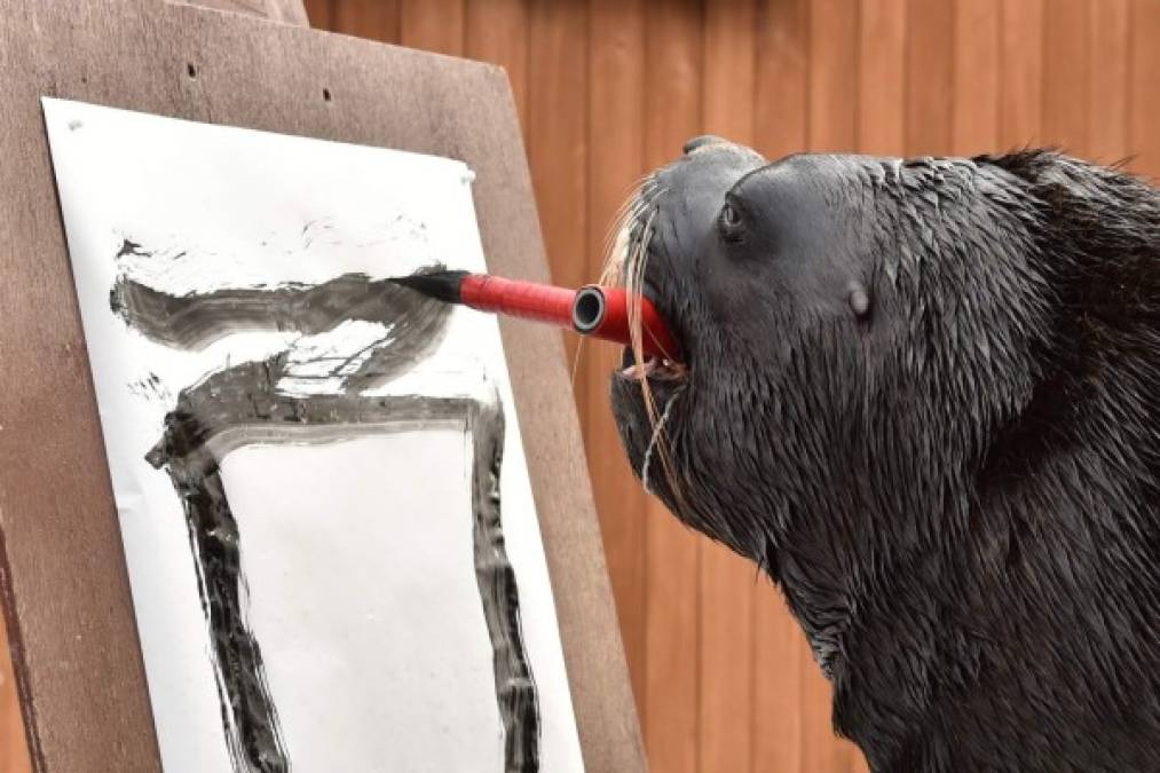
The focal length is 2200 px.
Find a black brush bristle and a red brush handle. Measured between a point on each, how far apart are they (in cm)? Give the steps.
Black brush bristle: pixel (434, 284), depth ≈ 209.3 cm
Red brush handle: pixel (519, 298), depth ≈ 194.6 cm
Gap in the image plane ≈ 8.7 cm
Depth gap = 209.3 - 194.6 = 14.7 cm
Total distance = √(gap in the image plane² + depth gap²) = √(8.7² + 14.7²) = 17.1 cm
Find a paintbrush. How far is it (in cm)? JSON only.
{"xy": [551, 307], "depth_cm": 190.3}
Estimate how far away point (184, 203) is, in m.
1.95
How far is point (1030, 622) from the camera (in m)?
1.68
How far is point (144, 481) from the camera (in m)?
1.86
